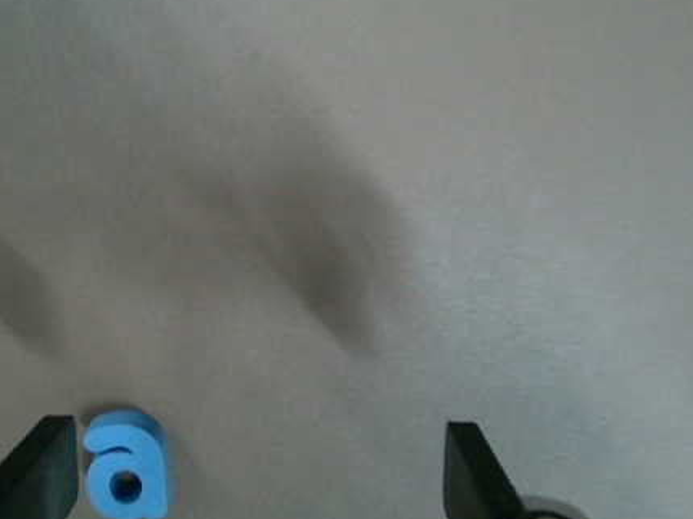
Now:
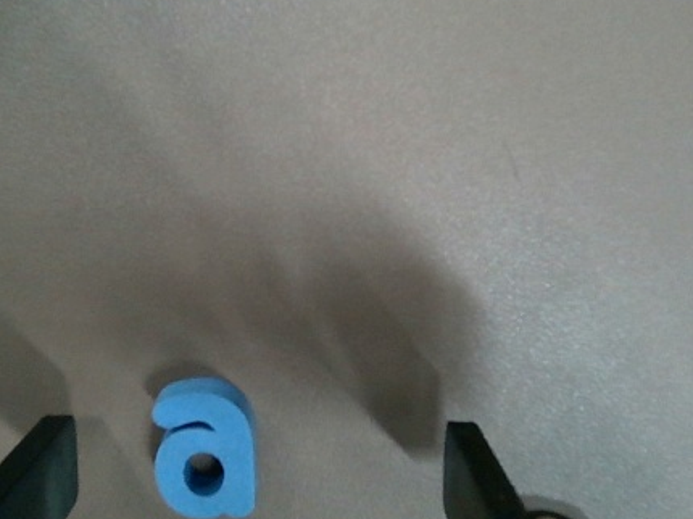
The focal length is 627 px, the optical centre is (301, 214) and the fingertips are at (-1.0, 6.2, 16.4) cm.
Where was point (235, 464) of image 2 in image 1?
[150, 479]
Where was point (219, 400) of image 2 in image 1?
[136, 430]
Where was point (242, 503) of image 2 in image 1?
[157, 509]
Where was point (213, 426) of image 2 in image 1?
[132, 450]
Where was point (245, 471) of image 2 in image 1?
[159, 484]
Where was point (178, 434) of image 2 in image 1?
[104, 456]
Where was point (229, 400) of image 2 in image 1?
[144, 429]
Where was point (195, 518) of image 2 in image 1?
out of view
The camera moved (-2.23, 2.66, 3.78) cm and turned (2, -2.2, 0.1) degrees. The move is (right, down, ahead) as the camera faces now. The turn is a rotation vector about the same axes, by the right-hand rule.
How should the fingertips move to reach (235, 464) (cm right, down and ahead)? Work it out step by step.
Match in image 1: (150, 479)
Lens distortion: small
With the camera's turn undone = (150, 479) rotated by (-2, 2.2, -0.1) degrees = (174, 503)
Shift in x = 174 - 235 = -61 px
Pixels from centre = 174 - 301 = -127 px
Depth = (focal length * move right - pixels from centre * move ahead) / shift = (627 * (-2.23) - (-127) * 3.78) / (-61) = (-1398.21 - (-480.06)) / (-61) = -918.15 / (-61) = 15.1 cm
Right of the camera = (x - centre x) * depth / focal length = (235 - 301) * 15.1 / 627 = -1.6 cm
Down from the camera = (y - centre y) * depth / focal length = (464 - 214) * 15.1 / 627 = 6.0 cm
Offset = (right, down, depth) - fingertips = (-1.6, 6.0, 15.1) - (-1.0, 6.2, 16.4) = (-0.6, -0.2, -1.3) cm
Between the fingers? yes
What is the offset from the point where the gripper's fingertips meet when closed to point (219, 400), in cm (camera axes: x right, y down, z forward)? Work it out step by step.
Match in image 1: (136, 430)
Lens distortion: small
With the camera's turn undone = (136, 430) rotated by (-2, 2.2, -0.1) degrees = (160, 453)
Shift in x = 160 - 219 = -59 px
Pixels from centre = 160 - 301 = -141 px
Depth = (focal length * move right - pixels from centre * move ahead) / shift = (627 * (-2.23) - (-141) * 3.78) / (-59) = (-1398.21 - (-532.98)) / (-59) = -865.23 / (-59) = 14.7 cm
Right of the camera = (x - centre x) * depth / focal length = (219 - 301) * 14.7 / 627 = -1.9 cm
Down from the camera = (y - centre y) * depth / focal length = (400 - 214) * 14.7 / 627 = 4.4 cm
Offset = (right, down, depth) - fingertips = (-1.9, 4.4, 14.7) - (-1.0, 6.2, 16.4) = (-0.9, -1.8, -1.7) cm
Between the fingers? no
